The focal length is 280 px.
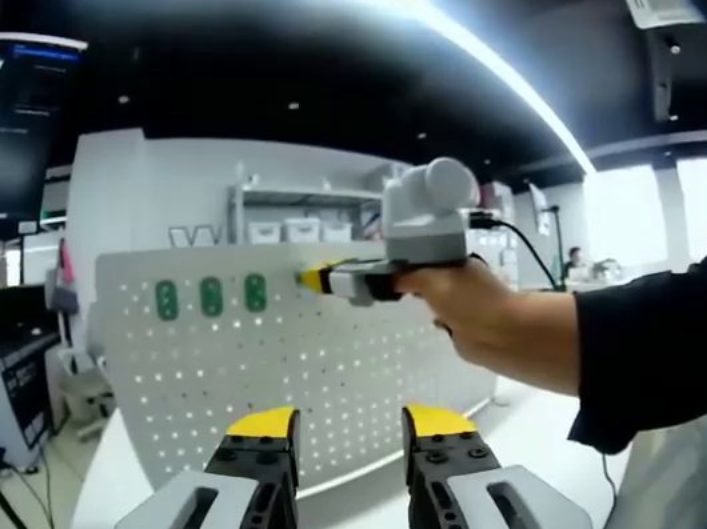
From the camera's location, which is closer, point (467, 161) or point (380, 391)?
point (380, 391)

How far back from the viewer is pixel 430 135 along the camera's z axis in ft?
10.313

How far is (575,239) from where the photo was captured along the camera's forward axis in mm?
4041

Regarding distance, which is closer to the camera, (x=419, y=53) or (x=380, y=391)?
(x=380, y=391)

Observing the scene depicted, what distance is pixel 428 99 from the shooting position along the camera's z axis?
2.497m

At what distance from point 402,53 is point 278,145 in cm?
163.9

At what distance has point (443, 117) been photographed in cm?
282.4

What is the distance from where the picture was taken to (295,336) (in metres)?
0.331

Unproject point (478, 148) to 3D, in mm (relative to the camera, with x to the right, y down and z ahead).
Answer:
(1768, -1652, 3509)

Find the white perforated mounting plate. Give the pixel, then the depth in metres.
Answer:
(315, 364), 0.343 metres

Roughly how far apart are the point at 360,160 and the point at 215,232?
1963 mm

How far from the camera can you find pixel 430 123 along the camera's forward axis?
290.7cm

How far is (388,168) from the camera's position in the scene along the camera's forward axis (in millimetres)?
2942

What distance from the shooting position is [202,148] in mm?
2426

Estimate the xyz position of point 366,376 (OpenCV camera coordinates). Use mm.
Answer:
(19, 160, 383)

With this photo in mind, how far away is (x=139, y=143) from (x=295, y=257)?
9.316ft

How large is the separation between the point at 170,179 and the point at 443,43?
2.781m

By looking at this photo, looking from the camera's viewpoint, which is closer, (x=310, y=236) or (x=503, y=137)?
(x=310, y=236)
